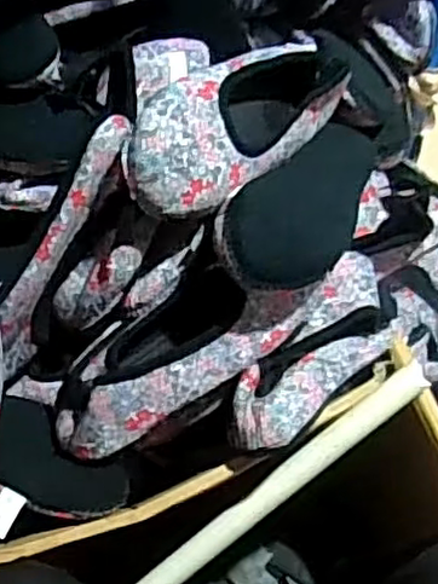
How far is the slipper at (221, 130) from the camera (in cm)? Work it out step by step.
Opposite edges: (134, 77), (349, 77)
True size across the view ≈ 17.6 cm
Apparent size = 349 - 134 = 215 px
Focal length ≈ 800 px
Depth = focal length * true size / apparent size = 800 * 17.6 / 215 = 65.5 cm
